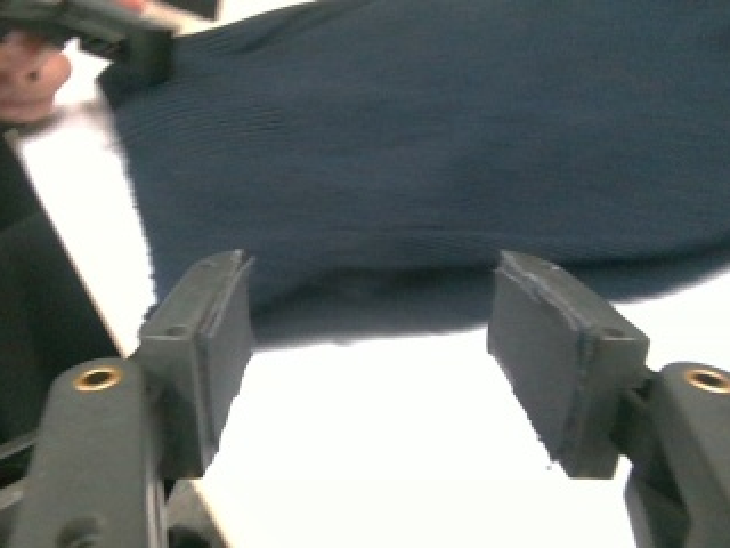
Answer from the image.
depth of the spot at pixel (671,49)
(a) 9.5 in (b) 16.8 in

a

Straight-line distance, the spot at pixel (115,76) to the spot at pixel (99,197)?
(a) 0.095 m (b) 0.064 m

b

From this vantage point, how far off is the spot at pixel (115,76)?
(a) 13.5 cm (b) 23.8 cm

b

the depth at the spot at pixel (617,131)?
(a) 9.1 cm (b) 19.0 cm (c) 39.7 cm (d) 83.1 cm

b

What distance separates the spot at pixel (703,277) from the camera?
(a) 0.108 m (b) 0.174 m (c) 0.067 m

b

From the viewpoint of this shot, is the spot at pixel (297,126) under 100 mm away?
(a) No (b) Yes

a

